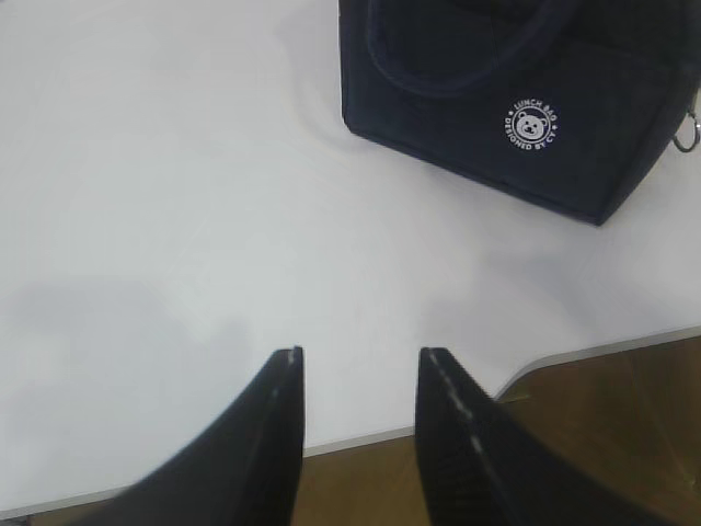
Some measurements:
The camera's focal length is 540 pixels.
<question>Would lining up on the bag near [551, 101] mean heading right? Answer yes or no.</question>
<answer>yes</answer>
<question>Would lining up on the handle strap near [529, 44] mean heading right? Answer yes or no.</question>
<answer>yes</answer>
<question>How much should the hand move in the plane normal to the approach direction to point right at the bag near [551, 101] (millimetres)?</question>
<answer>right: 118; up: 39</answer>
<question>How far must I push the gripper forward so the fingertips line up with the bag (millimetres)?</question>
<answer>243</answer>
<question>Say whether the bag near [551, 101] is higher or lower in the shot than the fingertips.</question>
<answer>higher</answer>
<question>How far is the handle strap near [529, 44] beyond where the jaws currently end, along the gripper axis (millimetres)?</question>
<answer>235</answer>
